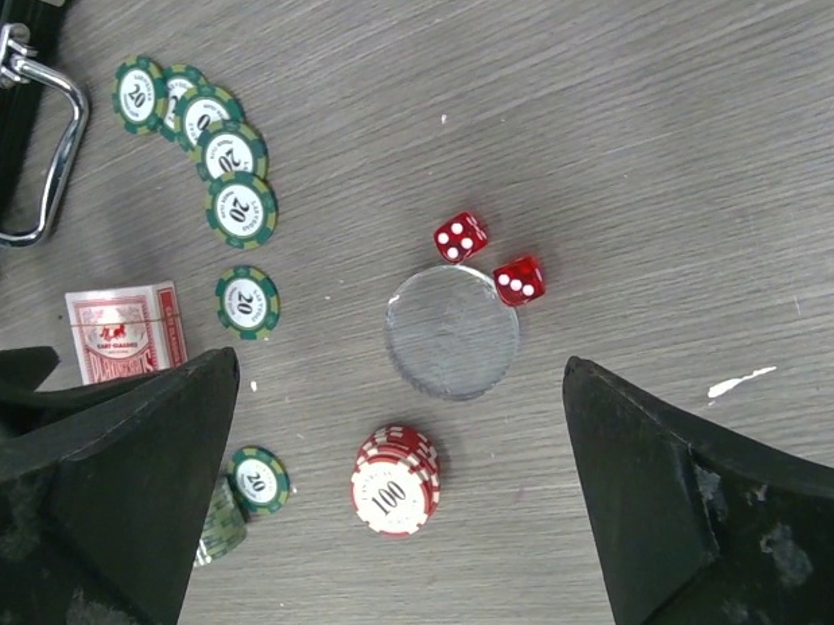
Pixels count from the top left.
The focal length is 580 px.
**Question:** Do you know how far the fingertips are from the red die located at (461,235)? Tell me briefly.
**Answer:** 0.112 metres from the fingertips.

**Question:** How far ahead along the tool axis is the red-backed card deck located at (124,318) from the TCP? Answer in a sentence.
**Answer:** I'd say 0.115 metres.

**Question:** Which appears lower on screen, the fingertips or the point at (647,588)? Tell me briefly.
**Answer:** The point at (647,588) is lower in the camera image.

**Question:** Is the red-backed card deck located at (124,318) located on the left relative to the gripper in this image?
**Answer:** yep

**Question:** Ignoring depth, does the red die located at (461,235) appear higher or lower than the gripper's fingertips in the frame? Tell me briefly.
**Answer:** In the frame, the red die located at (461,235) appears higher than the gripper's fingertips.

